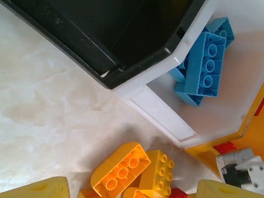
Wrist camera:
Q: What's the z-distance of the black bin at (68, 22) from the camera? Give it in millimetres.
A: Around 154 millimetres
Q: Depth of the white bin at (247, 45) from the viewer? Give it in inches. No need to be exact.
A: Around 11 inches
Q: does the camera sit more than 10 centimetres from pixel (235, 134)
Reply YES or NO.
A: YES
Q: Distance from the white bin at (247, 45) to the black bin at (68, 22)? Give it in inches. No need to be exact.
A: Around 8 inches
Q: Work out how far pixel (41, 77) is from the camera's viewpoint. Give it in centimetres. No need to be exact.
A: Around 19 centimetres
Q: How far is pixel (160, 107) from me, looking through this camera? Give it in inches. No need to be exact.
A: Around 8 inches
